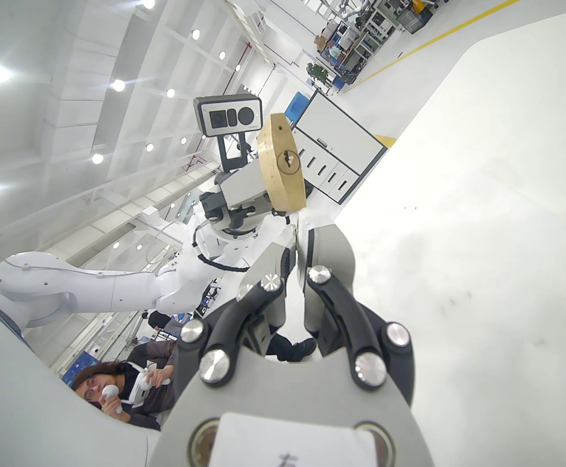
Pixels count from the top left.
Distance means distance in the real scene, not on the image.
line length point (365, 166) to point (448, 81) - 5.9 feet.
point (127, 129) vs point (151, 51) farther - Point (127, 129).
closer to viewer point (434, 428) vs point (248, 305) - Point (248, 305).
